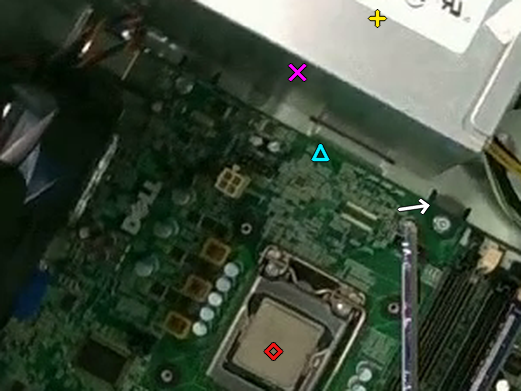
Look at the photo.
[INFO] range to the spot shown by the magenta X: 19.9 centimeters
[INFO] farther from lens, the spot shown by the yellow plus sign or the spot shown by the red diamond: the spot shown by the red diamond
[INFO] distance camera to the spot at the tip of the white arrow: 30.2 centimeters
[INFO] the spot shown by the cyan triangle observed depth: 30.9 centimeters
